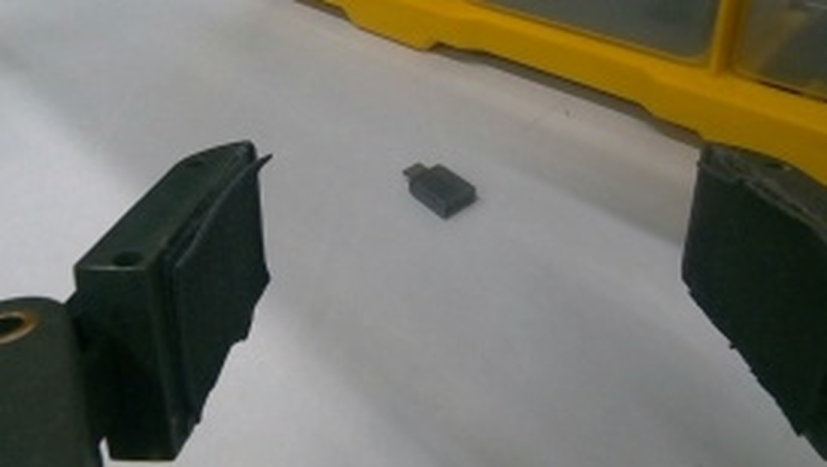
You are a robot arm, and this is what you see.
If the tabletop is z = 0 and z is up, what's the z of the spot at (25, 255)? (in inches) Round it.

0 in.

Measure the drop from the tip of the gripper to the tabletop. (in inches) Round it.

3 in.

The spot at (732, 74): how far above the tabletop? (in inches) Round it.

1 in.

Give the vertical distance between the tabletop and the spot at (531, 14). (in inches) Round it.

1 in.

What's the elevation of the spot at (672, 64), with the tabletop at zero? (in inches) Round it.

1 in.

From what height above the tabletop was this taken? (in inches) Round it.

6 in.

